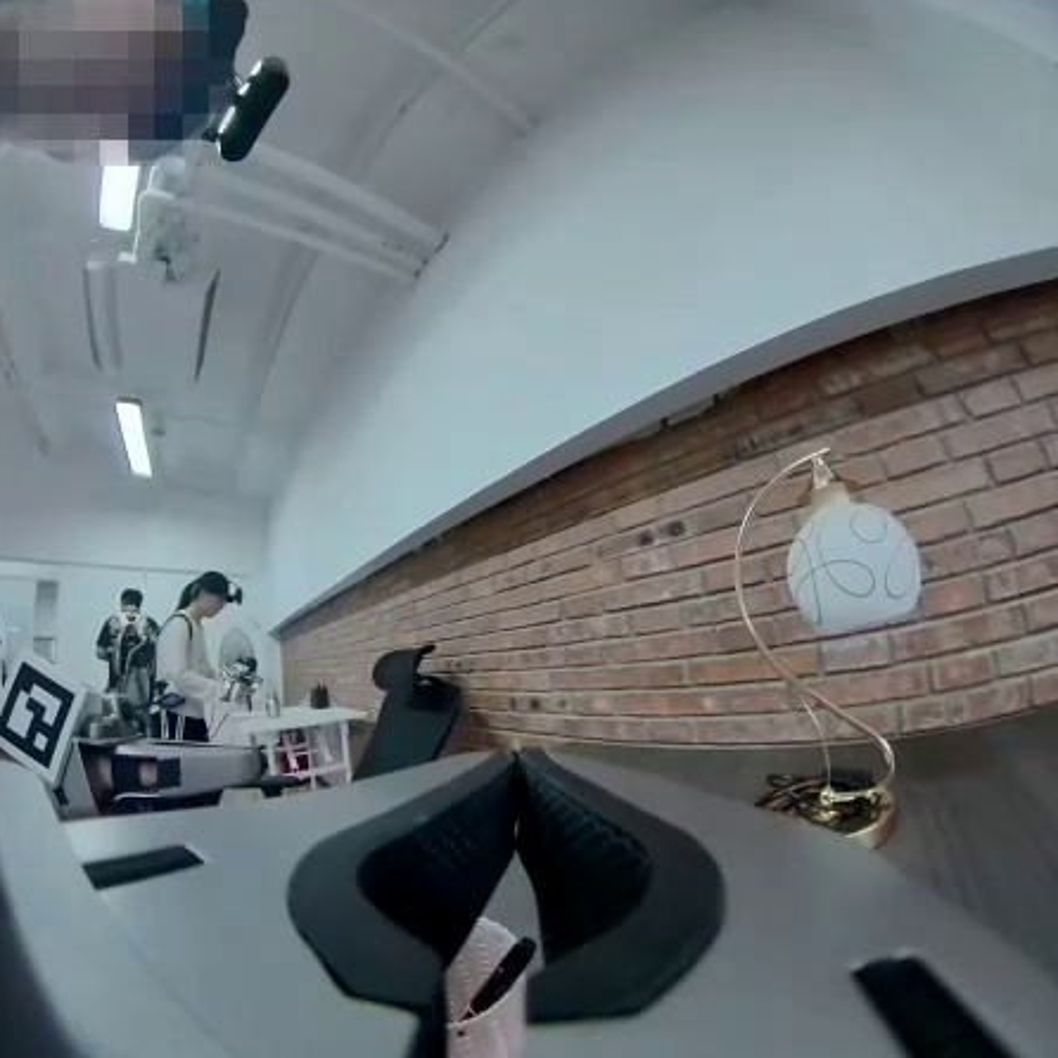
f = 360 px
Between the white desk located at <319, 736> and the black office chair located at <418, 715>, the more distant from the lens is the white desk.
